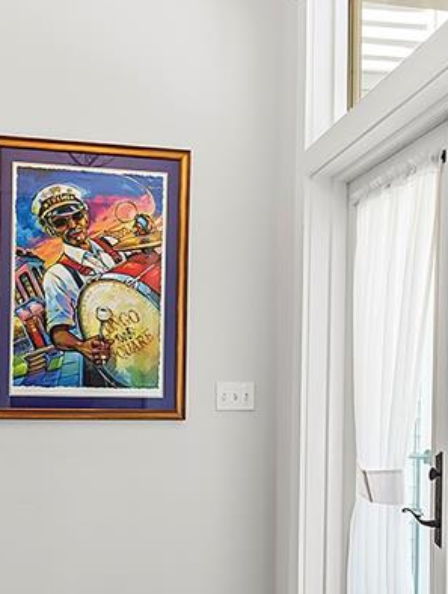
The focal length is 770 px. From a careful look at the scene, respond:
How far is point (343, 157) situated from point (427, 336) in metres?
0.70

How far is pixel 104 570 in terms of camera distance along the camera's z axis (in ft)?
9.15

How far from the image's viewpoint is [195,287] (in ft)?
9.80

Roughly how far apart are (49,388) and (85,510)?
48 centimetres

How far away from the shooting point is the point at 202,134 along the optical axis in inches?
120

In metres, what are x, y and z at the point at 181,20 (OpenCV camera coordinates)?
(-0.17, -1.05, 3.07)

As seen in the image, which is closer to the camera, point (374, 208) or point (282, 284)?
point (374, 208)

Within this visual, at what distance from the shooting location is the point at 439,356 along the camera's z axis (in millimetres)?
2054

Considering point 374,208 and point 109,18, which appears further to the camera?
point 109,18

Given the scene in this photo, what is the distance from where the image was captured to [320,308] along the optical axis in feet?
8.94

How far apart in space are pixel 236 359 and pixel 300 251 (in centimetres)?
52

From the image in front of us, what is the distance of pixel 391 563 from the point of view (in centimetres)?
219

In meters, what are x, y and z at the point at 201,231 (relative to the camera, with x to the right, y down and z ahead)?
(-0.09, -0.25, 3.01)

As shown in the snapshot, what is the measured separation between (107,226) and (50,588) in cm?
138

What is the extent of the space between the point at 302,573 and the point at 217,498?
0.46m

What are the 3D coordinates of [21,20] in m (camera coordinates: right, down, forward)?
(-0.75, -1.01, 2.91)

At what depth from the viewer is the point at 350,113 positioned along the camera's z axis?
243cm

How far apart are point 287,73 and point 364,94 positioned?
47cm

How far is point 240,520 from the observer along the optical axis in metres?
2.95

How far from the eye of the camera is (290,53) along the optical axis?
302 centimetres
